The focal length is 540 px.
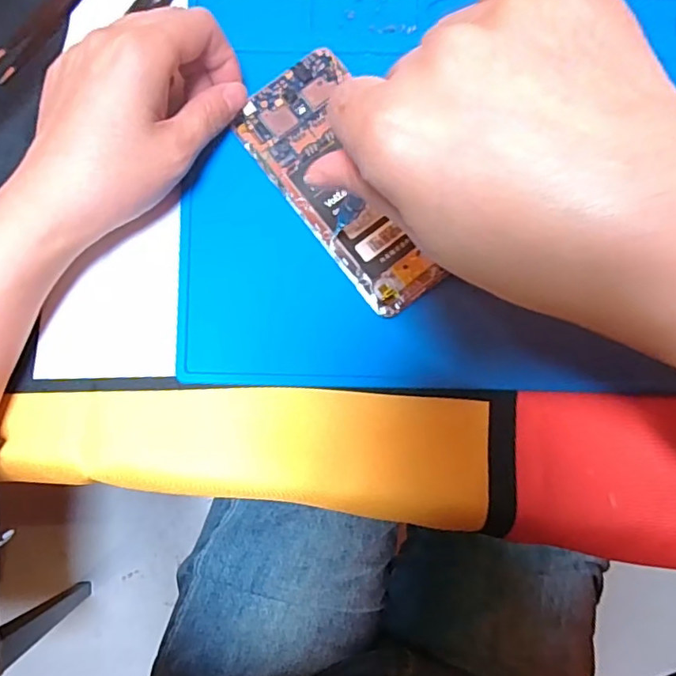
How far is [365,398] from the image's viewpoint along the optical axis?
28.6 centimetres

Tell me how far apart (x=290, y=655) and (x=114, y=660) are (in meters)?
0.753

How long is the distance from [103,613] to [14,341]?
2.947ft

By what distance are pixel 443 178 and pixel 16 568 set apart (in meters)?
1.109

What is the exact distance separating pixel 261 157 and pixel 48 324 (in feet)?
0.480

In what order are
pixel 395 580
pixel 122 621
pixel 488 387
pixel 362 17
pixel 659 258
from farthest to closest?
pixel 122 621 > pixel 395 580 > pixel 362 17 > pixel 488 387 > pixel 659 258

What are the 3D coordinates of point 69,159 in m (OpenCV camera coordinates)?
(-0.121, -0.079, 0.240)

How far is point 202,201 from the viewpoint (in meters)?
0.298

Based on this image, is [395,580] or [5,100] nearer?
[5,100]

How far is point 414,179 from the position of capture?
171 millimetres

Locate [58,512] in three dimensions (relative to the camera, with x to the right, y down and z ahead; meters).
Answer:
(-0.549, 0.344, 0.954)

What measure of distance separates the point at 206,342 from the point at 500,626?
337mm

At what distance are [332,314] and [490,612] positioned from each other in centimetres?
29.7

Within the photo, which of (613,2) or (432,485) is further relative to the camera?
(432,485)

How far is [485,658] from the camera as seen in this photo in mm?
421

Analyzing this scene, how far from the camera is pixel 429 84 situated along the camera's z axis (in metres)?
0.168

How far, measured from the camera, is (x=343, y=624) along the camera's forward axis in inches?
16.29

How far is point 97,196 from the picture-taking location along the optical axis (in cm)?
24.4

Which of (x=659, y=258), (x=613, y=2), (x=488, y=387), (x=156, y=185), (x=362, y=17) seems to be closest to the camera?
(x=659, y=258)

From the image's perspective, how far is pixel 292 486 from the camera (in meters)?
0.277

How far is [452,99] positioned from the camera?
0.166m

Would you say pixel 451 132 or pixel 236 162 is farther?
pixel 236 162

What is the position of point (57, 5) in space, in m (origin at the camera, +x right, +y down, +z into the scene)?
(-0.163, -0.188, 0.317)
